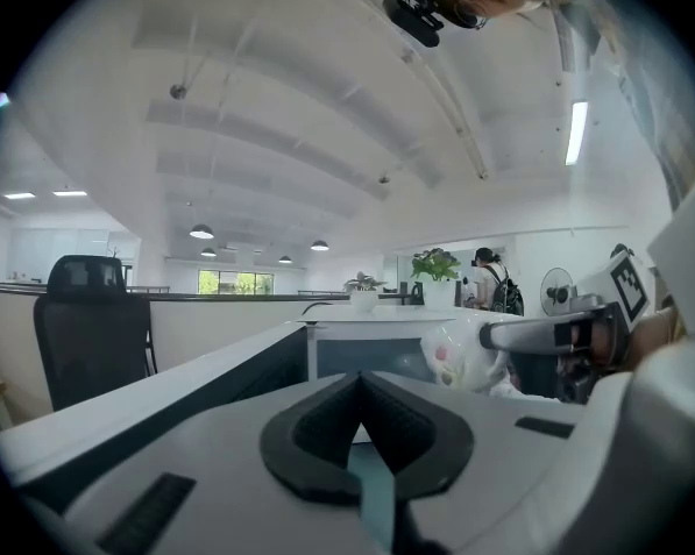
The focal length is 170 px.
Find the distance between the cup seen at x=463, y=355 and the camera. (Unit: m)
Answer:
0.155
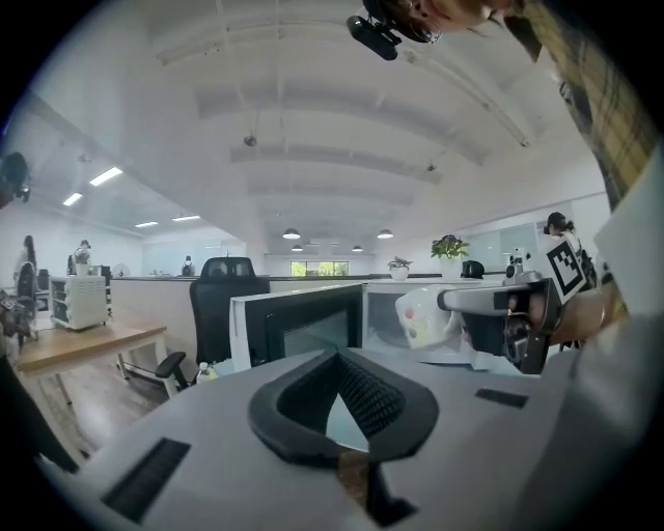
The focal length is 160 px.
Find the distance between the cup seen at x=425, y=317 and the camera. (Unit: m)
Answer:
0.195
